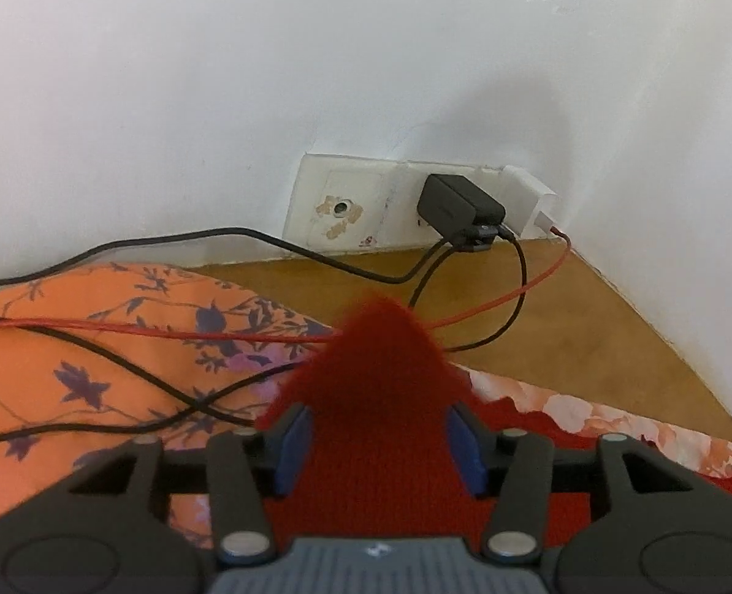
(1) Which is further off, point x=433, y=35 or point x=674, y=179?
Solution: Point x=674, y=179.
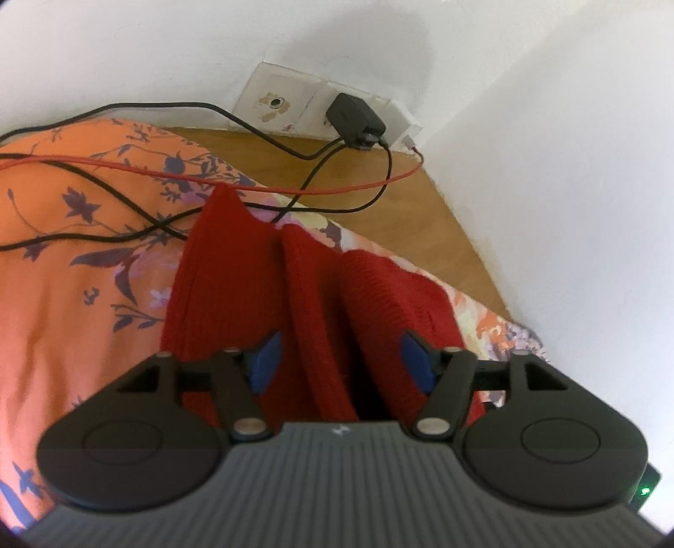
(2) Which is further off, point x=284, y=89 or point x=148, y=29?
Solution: Point x=284, y=89.
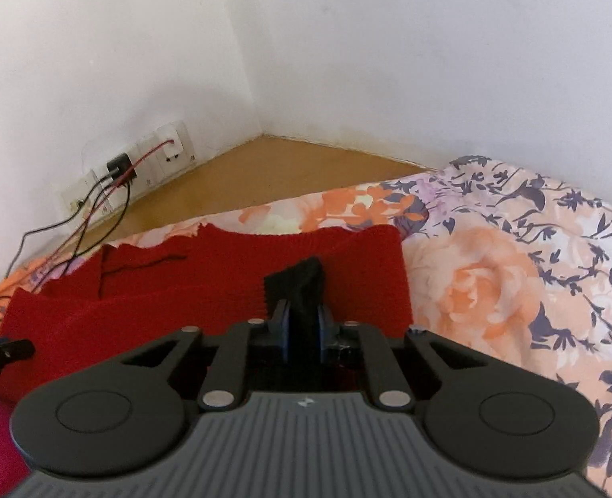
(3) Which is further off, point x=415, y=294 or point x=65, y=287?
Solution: Point x=65, y=287.
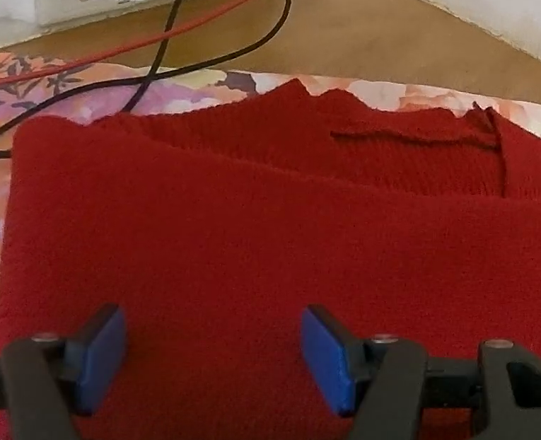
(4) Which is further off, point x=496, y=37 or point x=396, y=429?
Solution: Point x=496, y=37.
